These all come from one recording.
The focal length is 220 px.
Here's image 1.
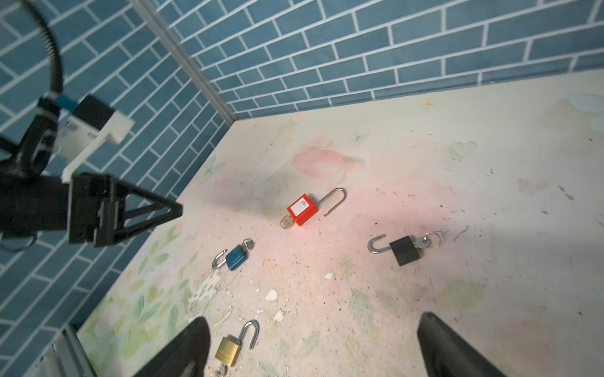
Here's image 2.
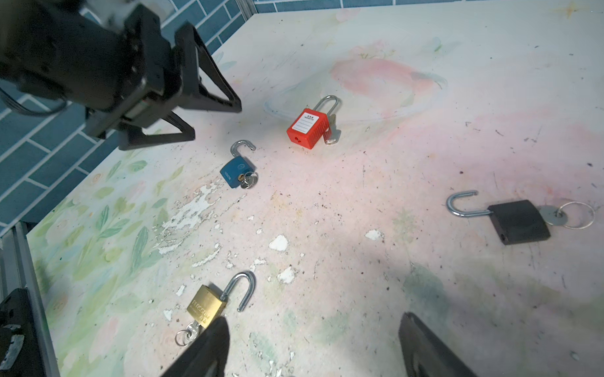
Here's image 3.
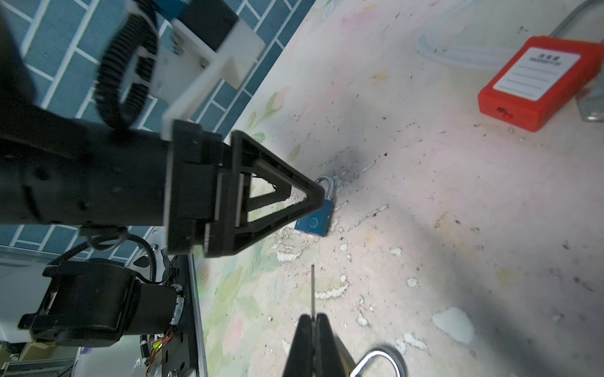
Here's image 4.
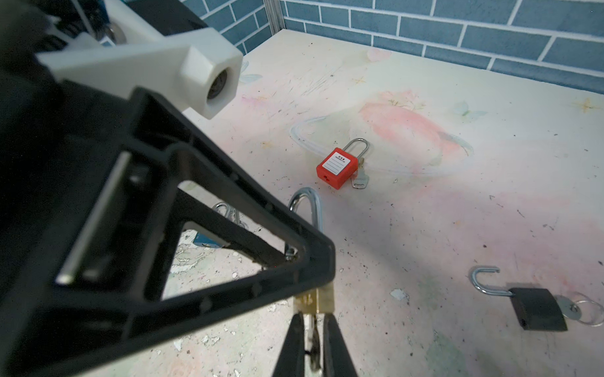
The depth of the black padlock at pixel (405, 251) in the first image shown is 29 centimeters.
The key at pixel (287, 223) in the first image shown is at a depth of 42 centimeters.
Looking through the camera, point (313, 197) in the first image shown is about 44 centimeters away.
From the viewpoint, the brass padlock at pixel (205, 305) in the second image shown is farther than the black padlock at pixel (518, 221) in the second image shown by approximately 6 centimeters.
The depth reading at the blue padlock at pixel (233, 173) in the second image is 31 centimeters.
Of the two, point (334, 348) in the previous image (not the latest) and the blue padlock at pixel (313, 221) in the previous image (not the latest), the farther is the blue padlock at pixel (313, 221) in the previous image (not the latest).
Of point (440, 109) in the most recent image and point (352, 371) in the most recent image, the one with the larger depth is point (440, 109) in the most recent image.
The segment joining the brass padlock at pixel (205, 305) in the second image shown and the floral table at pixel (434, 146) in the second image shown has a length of 29 centimeters.
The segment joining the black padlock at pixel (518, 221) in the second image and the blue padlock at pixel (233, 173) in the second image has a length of 30 centimeters.
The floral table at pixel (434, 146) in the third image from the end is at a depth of 24 centimeters.
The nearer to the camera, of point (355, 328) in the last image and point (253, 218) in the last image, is point (253, 218) in the last image.
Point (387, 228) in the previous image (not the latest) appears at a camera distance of 18 centimeters.
